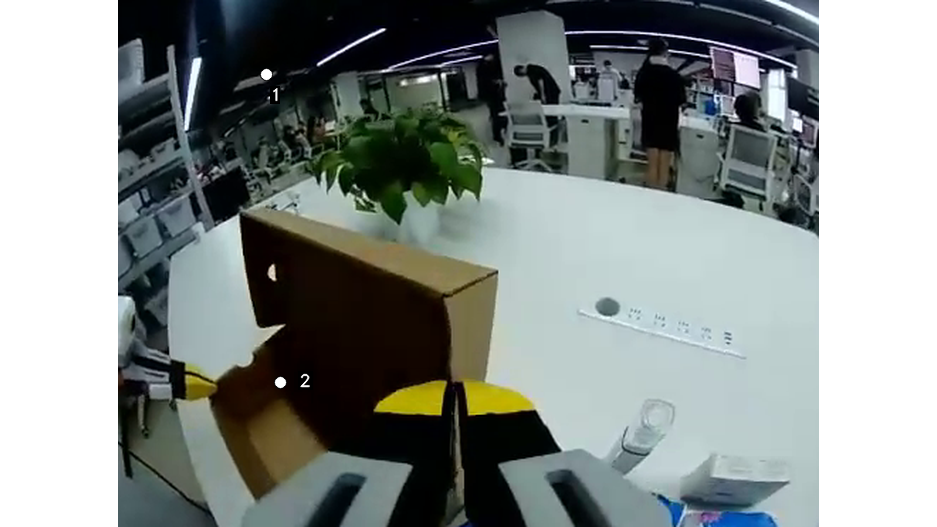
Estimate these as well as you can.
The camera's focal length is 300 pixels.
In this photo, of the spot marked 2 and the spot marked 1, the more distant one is the spot marked 1.
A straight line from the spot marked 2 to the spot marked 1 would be 673.9 cm long.
